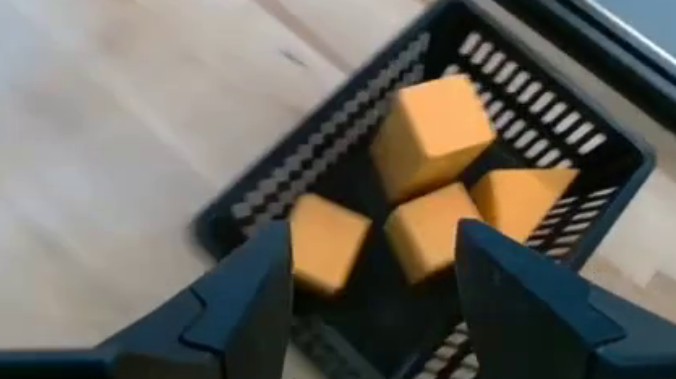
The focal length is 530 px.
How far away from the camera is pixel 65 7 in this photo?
26.5 cm

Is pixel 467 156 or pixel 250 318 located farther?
pixel 467 156

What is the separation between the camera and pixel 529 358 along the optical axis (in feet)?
0.251

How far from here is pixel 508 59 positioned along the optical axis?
23.4 centimetres

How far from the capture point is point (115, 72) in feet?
0.845

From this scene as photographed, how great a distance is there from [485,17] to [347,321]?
14.7 cm

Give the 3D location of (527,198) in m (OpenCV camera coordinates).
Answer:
(0.081, 0.004, 0.229)

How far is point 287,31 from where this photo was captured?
27.6cm

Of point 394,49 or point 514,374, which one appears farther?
point 394,49

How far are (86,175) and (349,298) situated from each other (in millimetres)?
132

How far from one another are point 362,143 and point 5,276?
0.547ft

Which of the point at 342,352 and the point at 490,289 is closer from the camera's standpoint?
the point at 490,289

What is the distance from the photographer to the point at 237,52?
269mm

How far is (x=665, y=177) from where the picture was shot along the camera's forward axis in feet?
0.918

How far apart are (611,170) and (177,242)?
0.191m

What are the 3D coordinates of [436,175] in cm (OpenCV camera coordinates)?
(4.1, -0.6, 22.1)

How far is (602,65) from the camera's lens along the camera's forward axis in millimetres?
281

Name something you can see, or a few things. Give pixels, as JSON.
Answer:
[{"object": "black mesh basket", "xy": [365, 130]}]
